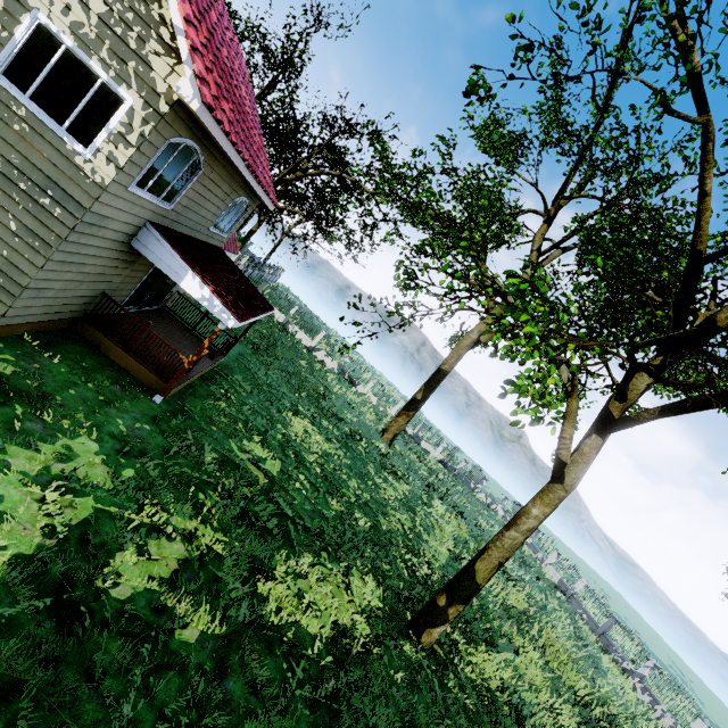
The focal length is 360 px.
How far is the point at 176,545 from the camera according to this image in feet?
22.4

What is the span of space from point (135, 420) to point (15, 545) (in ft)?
13.0

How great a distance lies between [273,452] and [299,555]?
13.1ft

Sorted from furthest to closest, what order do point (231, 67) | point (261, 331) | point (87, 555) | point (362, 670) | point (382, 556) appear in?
point (261, 331) → point (382, 556) → point (231, 67) → point (362, 670) → point (87, 555)

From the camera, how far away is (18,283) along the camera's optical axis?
7.10 metres

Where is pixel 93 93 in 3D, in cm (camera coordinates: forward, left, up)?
(662, 492, 492)

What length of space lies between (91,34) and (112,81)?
763 mm

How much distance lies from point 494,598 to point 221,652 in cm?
1501

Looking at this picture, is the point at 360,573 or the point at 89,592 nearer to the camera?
the point at 89,592

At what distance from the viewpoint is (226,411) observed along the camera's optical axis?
1232 cm

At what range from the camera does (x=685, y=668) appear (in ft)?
201

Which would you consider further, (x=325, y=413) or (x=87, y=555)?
(x=325, y=413)

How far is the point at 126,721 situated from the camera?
4.29 meters

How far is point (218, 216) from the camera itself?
40.1 feet

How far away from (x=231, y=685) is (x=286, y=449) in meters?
8.10

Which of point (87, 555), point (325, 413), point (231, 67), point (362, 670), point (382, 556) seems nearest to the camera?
point (87, 555)

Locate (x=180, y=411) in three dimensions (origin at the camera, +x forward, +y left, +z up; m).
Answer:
(10.35, 5.22, -1.34)

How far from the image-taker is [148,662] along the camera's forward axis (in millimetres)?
4848

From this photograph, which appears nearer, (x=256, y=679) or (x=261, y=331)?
(x=256, y=679)

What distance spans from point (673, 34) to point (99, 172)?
41.2ft

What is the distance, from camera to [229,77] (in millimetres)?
9039

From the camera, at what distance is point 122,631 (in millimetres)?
5070

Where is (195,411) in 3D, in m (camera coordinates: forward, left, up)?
(10.86, 5.04, -1.41)
